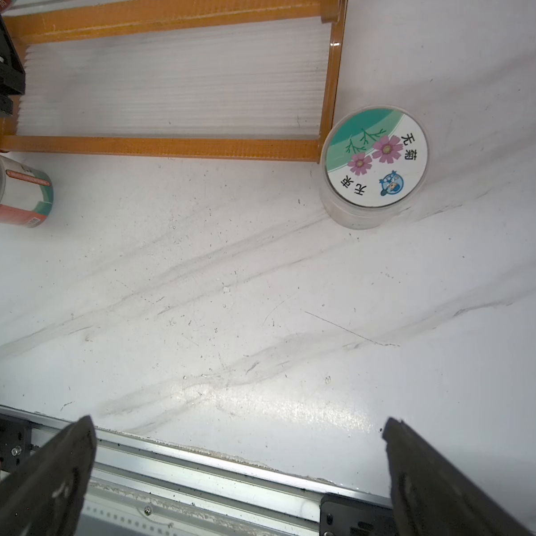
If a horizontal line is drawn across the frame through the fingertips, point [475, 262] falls above it.
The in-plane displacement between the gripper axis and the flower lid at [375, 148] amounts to 110 millimeters to the right and 61 millimeters up.
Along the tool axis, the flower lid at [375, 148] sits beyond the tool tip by 195 millimeters.
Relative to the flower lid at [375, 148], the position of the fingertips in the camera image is lower.
